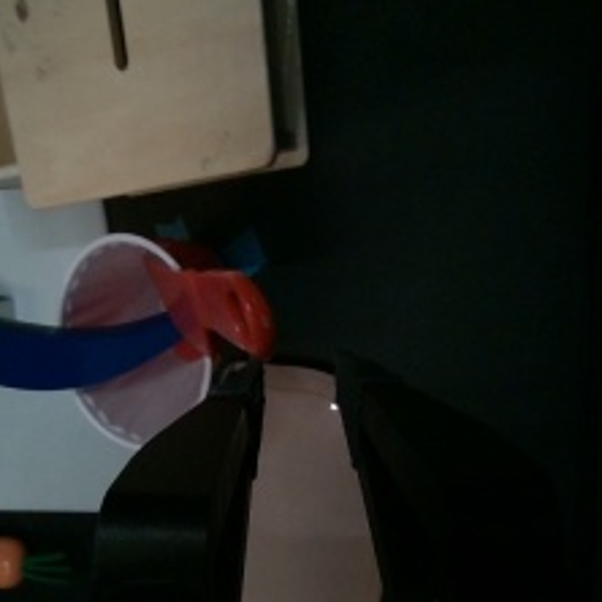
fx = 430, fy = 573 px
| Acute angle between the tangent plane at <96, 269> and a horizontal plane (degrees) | 68 |
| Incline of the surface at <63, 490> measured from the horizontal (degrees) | 1 |
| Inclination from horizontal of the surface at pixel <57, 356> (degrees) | 62 |
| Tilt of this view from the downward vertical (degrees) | 17 |
